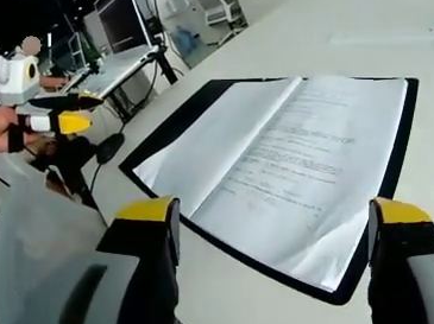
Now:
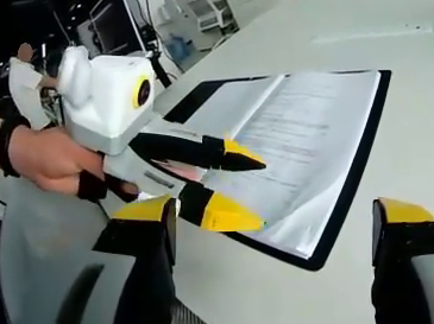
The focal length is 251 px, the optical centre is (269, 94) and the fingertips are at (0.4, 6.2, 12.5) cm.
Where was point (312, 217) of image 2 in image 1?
[338, 248]
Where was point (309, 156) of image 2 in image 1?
[334, 174]
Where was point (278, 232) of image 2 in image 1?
[301, 262]
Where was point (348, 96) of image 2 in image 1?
[374, 106]
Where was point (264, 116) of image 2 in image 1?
[281, 125]
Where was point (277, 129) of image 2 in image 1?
[296, 141]
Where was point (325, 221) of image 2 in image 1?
[352, 252]
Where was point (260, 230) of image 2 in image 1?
[281, 260]
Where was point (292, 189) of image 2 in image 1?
[315, 213]
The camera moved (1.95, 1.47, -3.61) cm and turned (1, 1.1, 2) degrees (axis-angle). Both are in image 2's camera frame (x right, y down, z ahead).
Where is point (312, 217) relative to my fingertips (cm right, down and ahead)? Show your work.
Same point in image 1: (338, 248)
Lens distortion: too large to triangulate
Depth ≈ 21.3 cm
Right of the camera ≈ 4.0 cm
Down from the camera ≈ 11.6 cm
From the fingertips = (right, down, depth) - fingertips = (4.0, 11.6, 21.3) - (0.4, 6.2, 12.5) = (3.6, 5.4, 8.8) cm
Between the fingers? no
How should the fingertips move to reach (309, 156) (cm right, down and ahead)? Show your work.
Same point in image 1: (334, 174)
Lens distortion: too large to triangulate
Depth ≈ 28.6 cm
Right of the camera ≈ 4.8 cm
Down from the camera ≈ 7.2 cm
From the fingertips = (right, down, depth) - fingertips = (4.8, 7.2, 28.6) - (0.4, 6.2, 12.5) = (4.4, 1.0, 16.1) cm
Between the fingers? no
